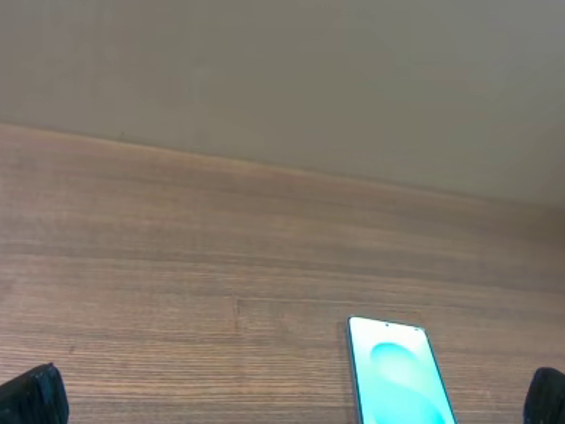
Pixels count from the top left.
What's the distance to the point at <183, 316> from the camera position?
a. 0.356 metres
b. 0.079 metres
c. 0.168 metres
Answer: a.
Where along the depth axis is the point at <243, 41>, counting from the camera?
a. 0.562 metres
b. 0.960 metres
Answer: a.
For this image, is the camera closer to the point at <63, 296> or not, when compared with the point at <44, 139>?
a. No
b. Yes
Answer: b.
The point at <108, 46> is how far from the camera?
a. 0.545 metres
b. 0.306 metres
c. 0.968 metres
Answer: a.
what is distance of the point at <448, 97> to the camera
a. 4.033 metres
b. 2.177 metres
c. 0.635 metres
d. 1.176 metres
Answer: c.
Taking 0.3 metres as the threshold, is the point at <193, 214> beyond it from the camera?
a. No
b. Yes
Answer: b.
